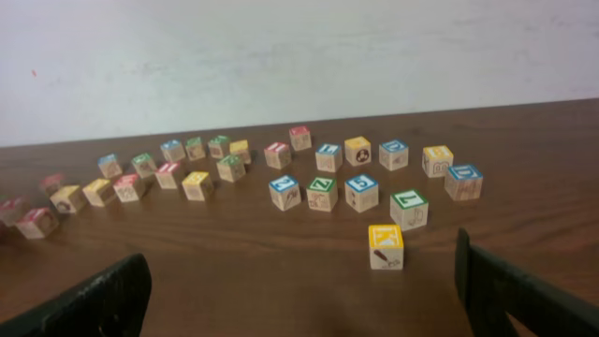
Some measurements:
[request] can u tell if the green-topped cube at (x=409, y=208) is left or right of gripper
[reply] right
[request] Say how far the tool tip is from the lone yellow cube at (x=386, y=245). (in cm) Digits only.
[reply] 20.6
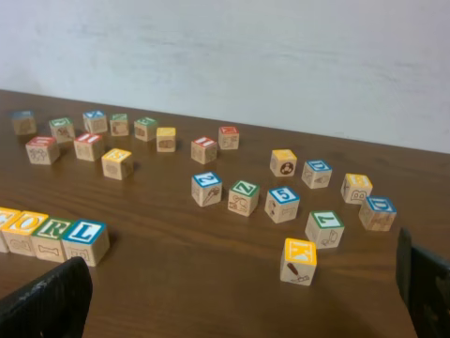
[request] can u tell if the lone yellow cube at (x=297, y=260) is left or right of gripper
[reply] right
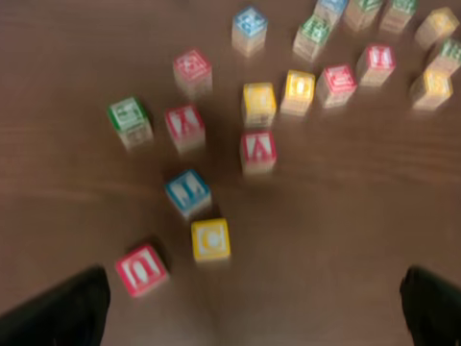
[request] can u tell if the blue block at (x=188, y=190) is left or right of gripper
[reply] left
